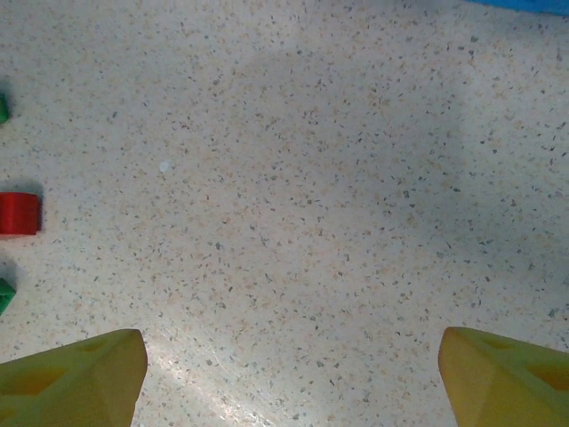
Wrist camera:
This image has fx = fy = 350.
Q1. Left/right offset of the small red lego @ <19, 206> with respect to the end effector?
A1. 20.0 cm to the left.

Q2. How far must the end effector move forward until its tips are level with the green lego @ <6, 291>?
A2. 13.7 cm.

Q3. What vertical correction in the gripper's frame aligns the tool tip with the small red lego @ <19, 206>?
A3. 3.4 cm down.

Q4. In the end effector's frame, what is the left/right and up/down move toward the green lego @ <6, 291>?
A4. 21.1 cm to the left / 9.1 cm down.

